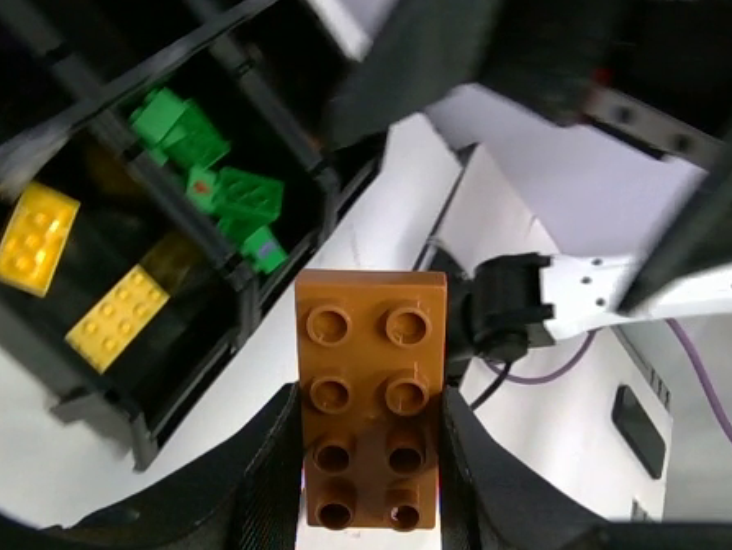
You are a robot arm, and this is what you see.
From where the picture was taken, the flat orange studded plastic brick @ (370,334) is about 13.1 centimeters away.
Of pixel (583,387) and pixel (375,221), the one with the larger depth is pixel (583,387).
From where the picture was taken, pixel (9,300) is about 32.0 centimeters away.
Measured from the camera, pixel (359,247) sits behind pixel (685,90) by 43.2 centimeters.
